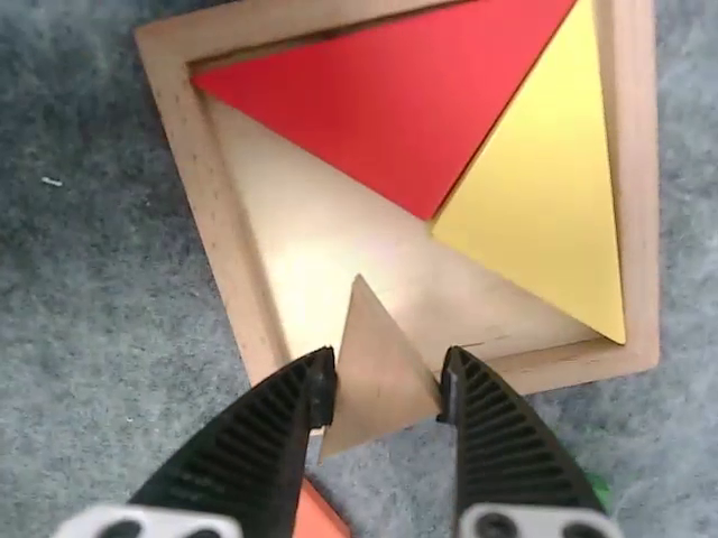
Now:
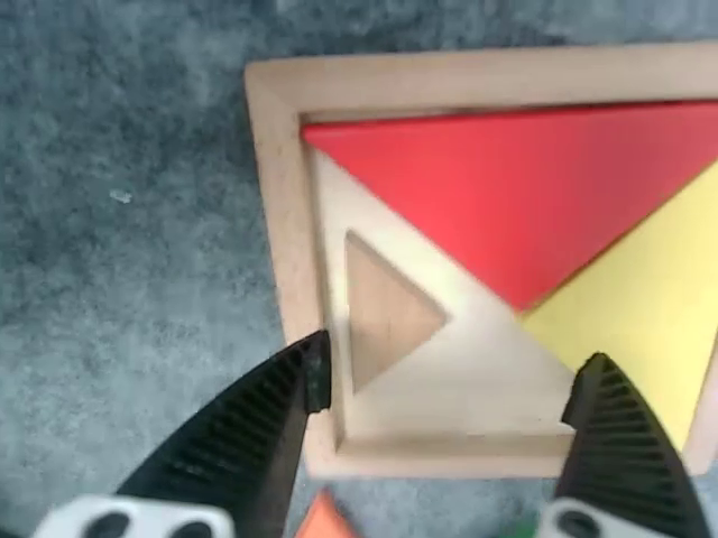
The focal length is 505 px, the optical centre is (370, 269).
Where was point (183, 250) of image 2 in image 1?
[116, 226]
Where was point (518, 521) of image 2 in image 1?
hidden
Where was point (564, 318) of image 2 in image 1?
[477, 222]
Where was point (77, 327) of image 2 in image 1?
[31, 327]
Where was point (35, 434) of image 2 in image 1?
[4, 449]
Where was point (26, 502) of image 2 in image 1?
out of view
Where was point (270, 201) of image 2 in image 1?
[183, 154]
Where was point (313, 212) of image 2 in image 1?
[226, 163]
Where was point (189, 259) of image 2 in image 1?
[123, 234]
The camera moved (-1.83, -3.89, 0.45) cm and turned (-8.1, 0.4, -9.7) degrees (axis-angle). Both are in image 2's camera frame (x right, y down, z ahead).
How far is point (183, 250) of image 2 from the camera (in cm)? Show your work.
Same point in image 1: (116, 226)
Lens distortion: small
With the camera's turn undone = (116, 226) rotated by (8.1, -0.4, 9.7) degrees = (122, 108)
Shift in y = 108 - 250 = -142 px
Pixels from centre = 108 - 269 = -161 px
Depth = (focal length * move down - pixels from centre * move ahead) / shift = (505 * (-3.89) - (-161) * 0.45) / (-142) = (-1964.45 - (-72.45)) / (-142) = -1892 / (-142) = 13.3 cm
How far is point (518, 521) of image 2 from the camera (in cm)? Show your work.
Same point in image 1: hidden, so can't triangulate
Depth by eye ~ 17.9 cm
